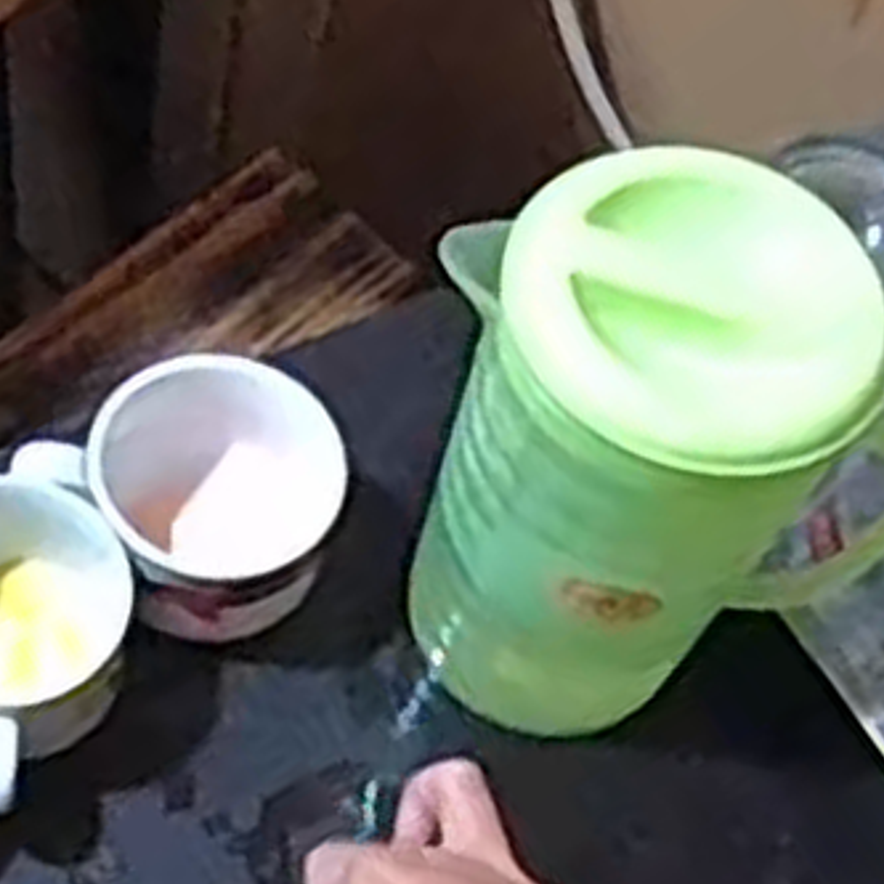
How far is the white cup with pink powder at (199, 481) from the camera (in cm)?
67.3
